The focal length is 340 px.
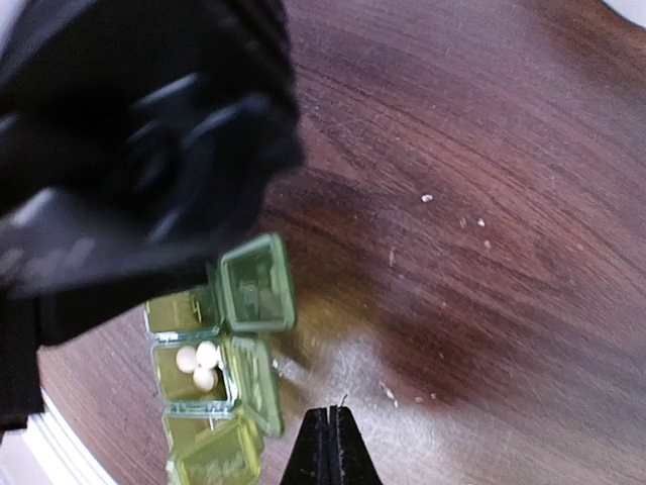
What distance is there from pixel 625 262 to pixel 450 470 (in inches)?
4.21

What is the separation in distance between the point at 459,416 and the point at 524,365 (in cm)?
3.1

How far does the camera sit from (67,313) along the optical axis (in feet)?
0.219

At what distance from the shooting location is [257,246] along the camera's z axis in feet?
0.332

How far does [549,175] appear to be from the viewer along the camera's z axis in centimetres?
10.5

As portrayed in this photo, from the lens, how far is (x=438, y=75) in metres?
0.118

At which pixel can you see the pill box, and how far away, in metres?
(257, 283), 0.106 metres

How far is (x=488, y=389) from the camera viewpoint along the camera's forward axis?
4.33 inches

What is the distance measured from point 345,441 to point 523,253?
8.6 cm

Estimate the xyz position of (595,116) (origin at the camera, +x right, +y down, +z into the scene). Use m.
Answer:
(0.103, -0.047, 0.098)

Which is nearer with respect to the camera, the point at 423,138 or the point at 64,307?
the point at 64,307

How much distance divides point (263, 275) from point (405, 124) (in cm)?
7.5

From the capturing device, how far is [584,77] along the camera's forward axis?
0.324 feet

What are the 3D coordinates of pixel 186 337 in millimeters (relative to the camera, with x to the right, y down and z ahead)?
(-58, 40, 127)

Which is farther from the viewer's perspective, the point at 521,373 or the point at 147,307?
the point at 147,307

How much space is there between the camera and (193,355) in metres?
0.127

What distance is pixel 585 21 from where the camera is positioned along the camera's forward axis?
97 mm

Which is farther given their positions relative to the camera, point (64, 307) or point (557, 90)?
point (557, 90)
